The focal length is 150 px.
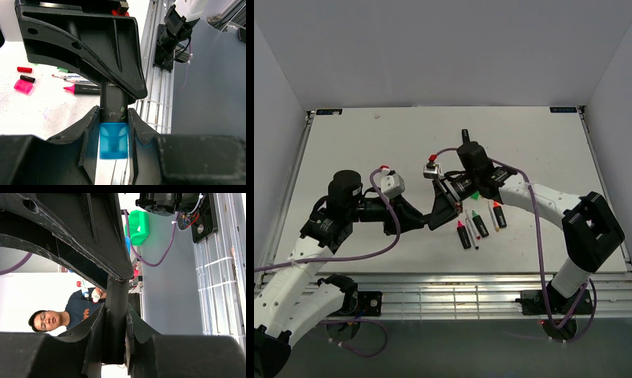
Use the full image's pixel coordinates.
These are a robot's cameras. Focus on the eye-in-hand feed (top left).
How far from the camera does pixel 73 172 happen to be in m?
0.068

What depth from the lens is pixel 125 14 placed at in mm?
152

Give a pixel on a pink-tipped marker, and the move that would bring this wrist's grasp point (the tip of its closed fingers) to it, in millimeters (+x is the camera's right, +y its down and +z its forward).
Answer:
[86,89], offset (-80, -28, 235)

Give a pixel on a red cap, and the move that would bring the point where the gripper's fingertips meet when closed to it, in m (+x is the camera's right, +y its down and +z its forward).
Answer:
(24, 69), offset (-0.231, -0.076, 0.219)

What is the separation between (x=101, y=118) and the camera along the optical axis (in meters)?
0.136

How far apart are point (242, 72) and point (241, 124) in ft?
0.776

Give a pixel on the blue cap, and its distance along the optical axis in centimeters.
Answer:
[113,141], 13.1 centimeters

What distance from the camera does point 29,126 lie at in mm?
328

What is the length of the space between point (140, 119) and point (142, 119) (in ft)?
1.021

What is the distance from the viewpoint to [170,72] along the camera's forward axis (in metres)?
0.504

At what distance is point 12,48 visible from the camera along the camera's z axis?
0.391 m

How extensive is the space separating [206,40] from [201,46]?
57mm

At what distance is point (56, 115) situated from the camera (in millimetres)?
353

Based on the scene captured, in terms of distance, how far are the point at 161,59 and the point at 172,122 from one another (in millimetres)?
209

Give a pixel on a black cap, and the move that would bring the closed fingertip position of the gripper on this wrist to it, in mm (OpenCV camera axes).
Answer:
(27, 78), offset (-218, -53, 212)

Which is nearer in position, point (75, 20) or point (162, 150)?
point (162, 150)

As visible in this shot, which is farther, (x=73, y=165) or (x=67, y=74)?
(x=67, y=74)

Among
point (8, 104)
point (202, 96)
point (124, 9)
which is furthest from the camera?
point (202, 96)

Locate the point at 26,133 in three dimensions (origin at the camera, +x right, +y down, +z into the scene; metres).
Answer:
(-0.202, 0.084, 0.323)

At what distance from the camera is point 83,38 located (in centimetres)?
13.4

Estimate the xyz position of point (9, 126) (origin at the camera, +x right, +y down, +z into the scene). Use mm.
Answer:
(-236, 69, 319)

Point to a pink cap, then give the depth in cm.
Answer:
(23,86), 35.0 cm
